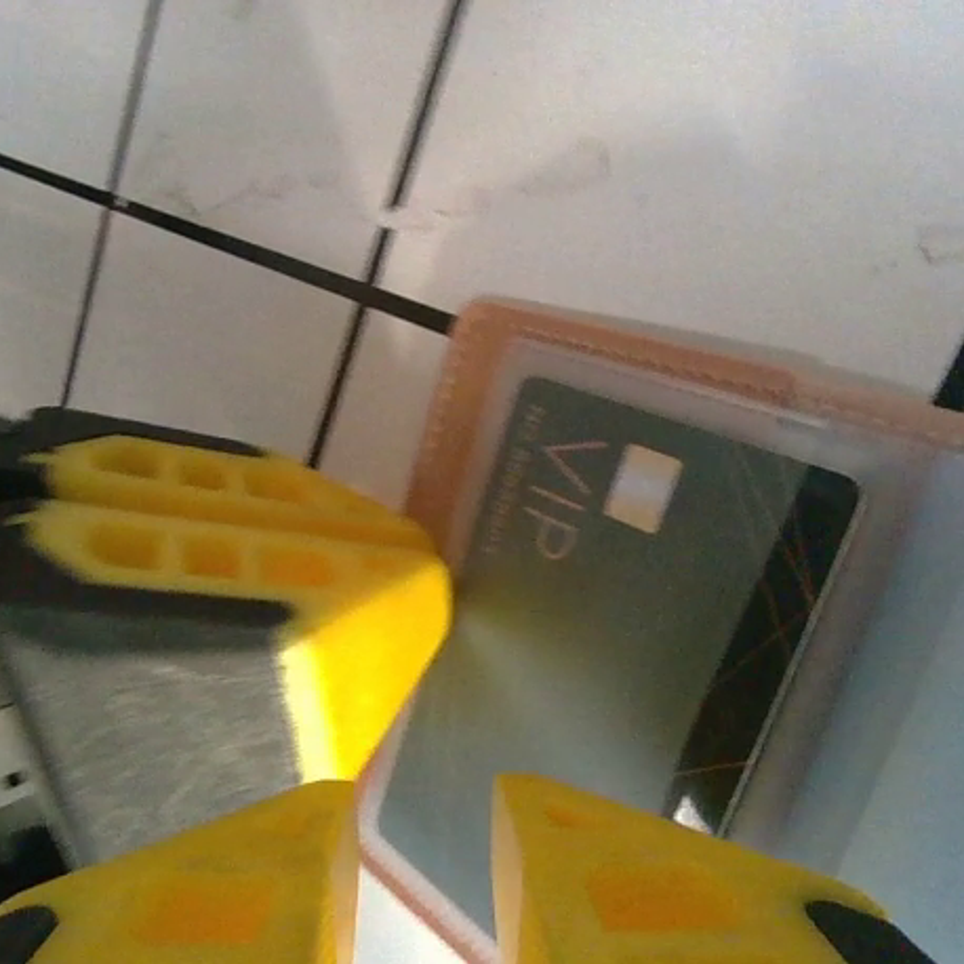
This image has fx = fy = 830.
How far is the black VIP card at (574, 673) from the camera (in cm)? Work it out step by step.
Actual size ~ 5.1 cm
Edges: (452, 633), (760, 735)
Size in pixels = sqrt((760 - 452)**2 + (735 - 633)**2) = 324 px
Distance from the camera = focal length * actual size / size in pixels = 830 * 5.1 / 324 = 13.1 cm
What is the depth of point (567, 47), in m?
0.135
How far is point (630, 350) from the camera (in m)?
0.126
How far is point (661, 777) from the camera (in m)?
0.117
